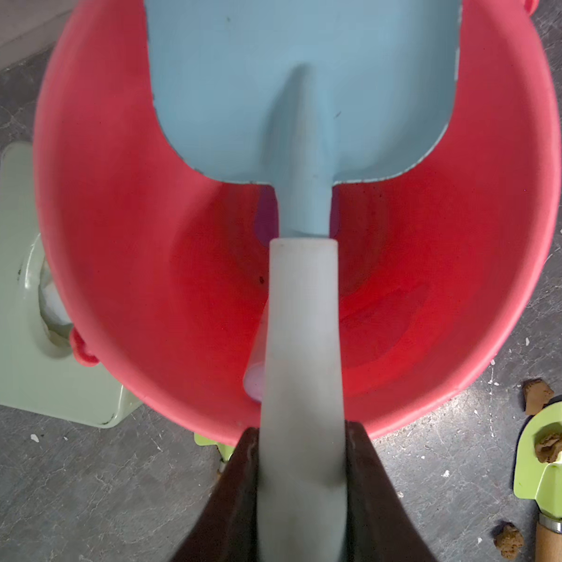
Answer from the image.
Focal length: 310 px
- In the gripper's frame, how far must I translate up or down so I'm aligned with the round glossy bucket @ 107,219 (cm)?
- Up 4.1 cm
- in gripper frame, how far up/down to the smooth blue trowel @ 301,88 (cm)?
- Up 9.0 cm
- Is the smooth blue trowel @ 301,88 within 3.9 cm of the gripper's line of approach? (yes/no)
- No
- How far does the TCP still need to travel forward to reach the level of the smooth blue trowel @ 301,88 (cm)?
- 3.7 cm
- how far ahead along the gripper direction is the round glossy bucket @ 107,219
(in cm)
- 7.9 cm
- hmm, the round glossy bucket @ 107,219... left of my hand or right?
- Left
